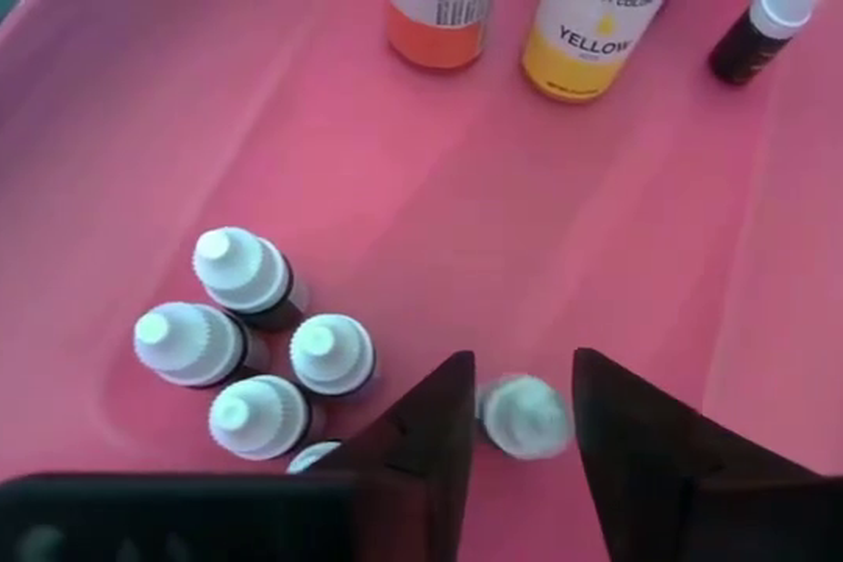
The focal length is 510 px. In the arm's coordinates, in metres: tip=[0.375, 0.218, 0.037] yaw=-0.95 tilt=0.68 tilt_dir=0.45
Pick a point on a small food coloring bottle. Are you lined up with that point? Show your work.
Small food coloring bottle: pixel (525, 420)
Spot straight below the gripper: (523, 377)
Error right in the image ≈ 0.000 m
Error up in the image ≈ -0.010 m
Image right, in the arm's axes = (cos(yaw), sin(yaw)) = (cos(-0.95), sin(-0.95)) = (0.582, -0.813)
Image up, in the arm's axes = (-sin(yaw), cos(yaw)) = (0.813, 0.582)
Move = error right · image right + error up · image up = 0.000 · (0.582, -0.813) + (-0.010) · (0.813, 0.582) = (-0.008, -0.006) m
Goal = tip + move = (0.375, 0.218) + (-0.008, -0.006) = (0.367, 0.212) m
Distance to move = √((-0.008)² + (-0.006)²) = 0.010 m
Lined up (within 0.02 m)? 0.010 < 0.02, so yes
